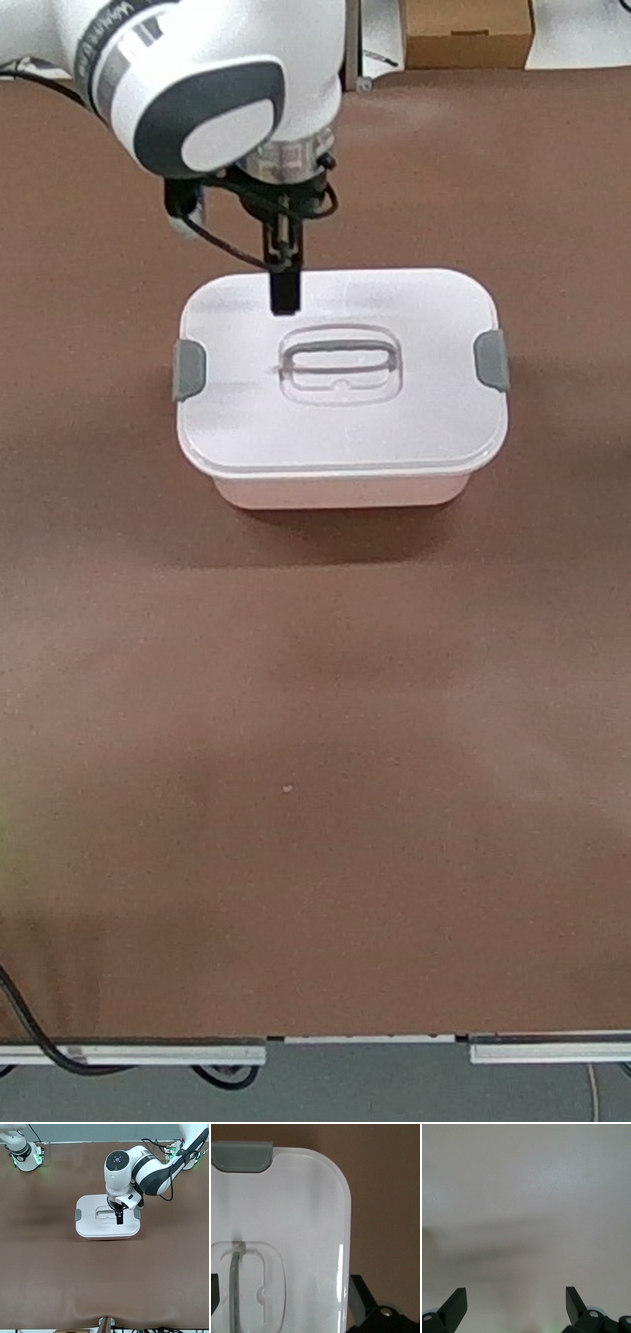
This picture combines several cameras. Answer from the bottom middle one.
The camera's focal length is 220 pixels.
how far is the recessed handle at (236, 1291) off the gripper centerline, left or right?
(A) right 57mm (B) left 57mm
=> (B)
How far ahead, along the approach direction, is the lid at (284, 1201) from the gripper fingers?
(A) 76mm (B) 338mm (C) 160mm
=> (A)
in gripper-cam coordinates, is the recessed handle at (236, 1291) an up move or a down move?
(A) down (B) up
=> (A)
